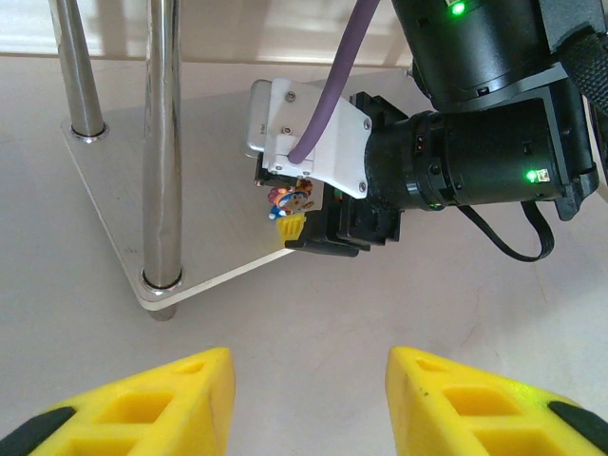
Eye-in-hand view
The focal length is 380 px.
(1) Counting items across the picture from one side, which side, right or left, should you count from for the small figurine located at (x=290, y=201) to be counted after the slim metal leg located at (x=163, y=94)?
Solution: left
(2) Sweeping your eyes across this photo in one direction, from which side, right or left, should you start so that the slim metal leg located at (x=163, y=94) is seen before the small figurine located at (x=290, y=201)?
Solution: left
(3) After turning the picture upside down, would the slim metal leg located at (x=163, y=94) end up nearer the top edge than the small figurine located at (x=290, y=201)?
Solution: no
